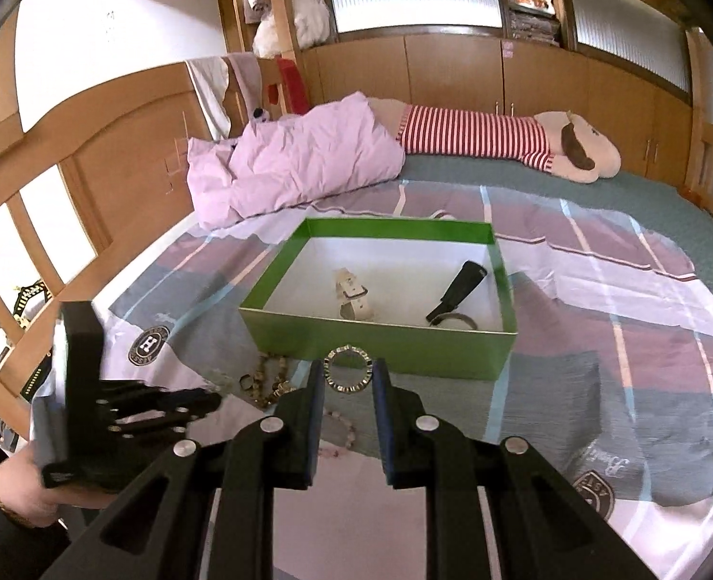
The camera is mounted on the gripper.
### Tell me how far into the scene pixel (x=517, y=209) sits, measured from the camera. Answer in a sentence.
The distance from the camera to pixel (x=517, y=209) is 21.2 inches.

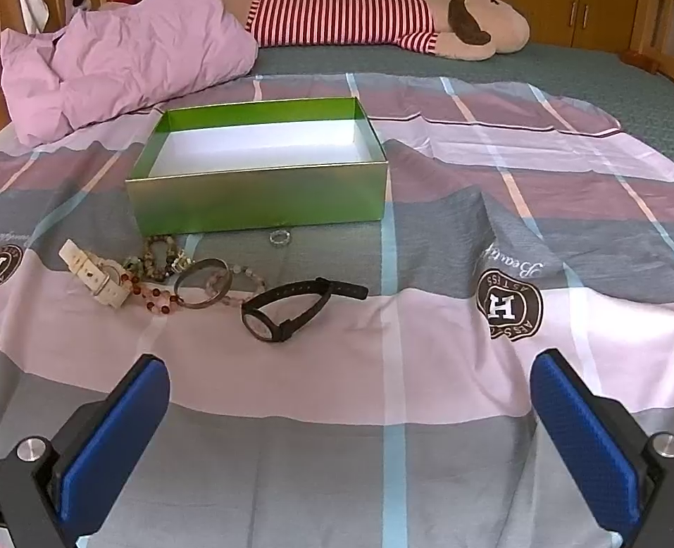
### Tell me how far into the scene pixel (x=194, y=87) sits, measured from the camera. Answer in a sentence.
The distance from the camera to pixel (x=194, y=87) is 30.5 inches.

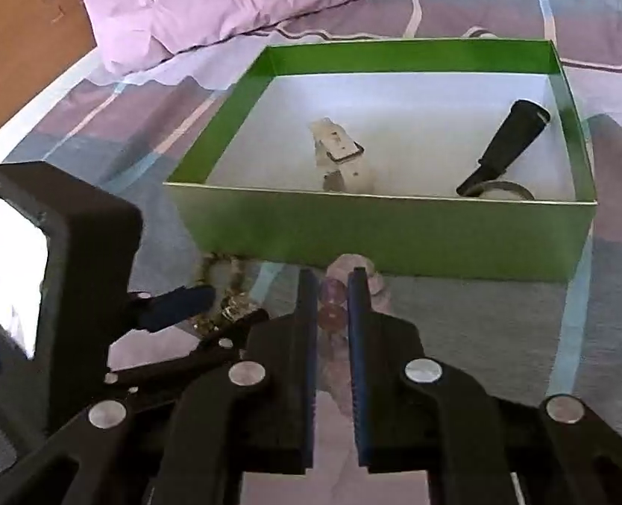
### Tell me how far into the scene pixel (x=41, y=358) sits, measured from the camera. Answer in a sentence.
The distance from the camera to pixel (x=41, y=358) is 4.7 inches.

